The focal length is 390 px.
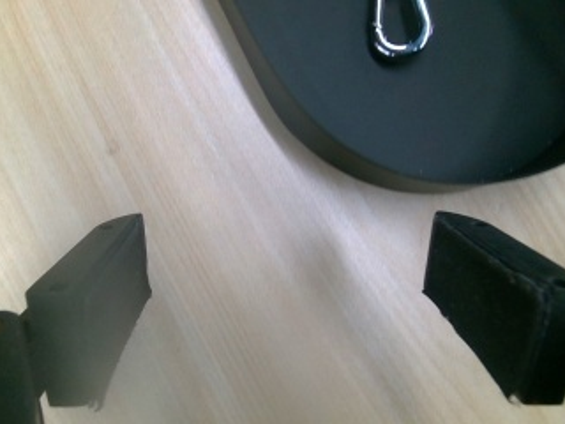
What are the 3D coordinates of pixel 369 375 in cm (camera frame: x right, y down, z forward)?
(3.4, 6.5, 15.5)

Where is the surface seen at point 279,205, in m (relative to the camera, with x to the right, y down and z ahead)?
(-0.001, -0.003, 0.157)

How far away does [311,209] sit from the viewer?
15.8 centimetres

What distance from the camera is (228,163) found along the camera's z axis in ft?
0.511

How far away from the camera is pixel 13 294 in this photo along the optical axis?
14.3cm

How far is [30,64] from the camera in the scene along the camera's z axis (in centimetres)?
15.1

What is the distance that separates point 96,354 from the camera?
69 millimetres

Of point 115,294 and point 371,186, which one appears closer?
point 115,294

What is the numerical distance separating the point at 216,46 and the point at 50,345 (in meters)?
0.134

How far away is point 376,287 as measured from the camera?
0.518 feet

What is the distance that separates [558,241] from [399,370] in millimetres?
85

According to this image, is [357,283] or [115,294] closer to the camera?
[115,294]

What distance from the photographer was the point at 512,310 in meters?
0.072

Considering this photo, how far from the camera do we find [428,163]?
16.2cm

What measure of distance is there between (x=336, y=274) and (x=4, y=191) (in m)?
0.138

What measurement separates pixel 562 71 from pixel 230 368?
0.603ft

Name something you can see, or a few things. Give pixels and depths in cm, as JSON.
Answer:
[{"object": "tray", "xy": [497, 106], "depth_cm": 16.6}, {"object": "clip", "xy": [401, 30], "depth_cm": 16.5}]
